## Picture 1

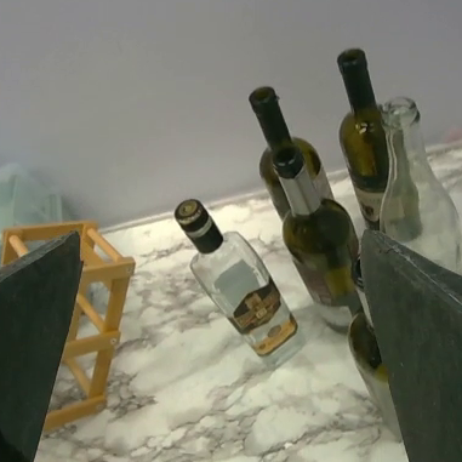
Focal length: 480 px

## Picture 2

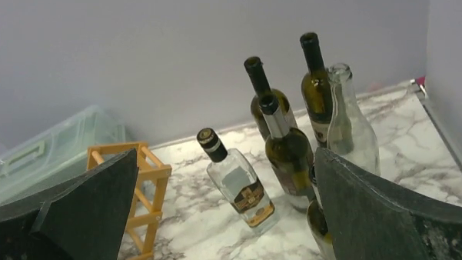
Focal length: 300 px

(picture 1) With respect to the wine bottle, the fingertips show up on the left side of the frame.
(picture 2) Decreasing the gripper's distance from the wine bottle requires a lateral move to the right.
